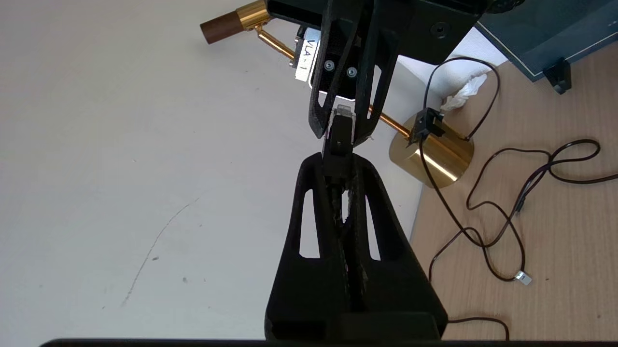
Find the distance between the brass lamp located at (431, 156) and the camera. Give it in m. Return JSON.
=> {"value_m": 0.546}
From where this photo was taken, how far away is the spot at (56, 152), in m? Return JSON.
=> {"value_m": 0.406}
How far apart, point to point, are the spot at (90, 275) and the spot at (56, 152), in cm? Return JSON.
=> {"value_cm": 16.9}
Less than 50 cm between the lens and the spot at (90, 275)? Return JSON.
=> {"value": true}
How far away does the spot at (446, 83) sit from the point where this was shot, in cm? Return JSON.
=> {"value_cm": 71.7}
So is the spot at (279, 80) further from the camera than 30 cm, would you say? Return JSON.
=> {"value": true}
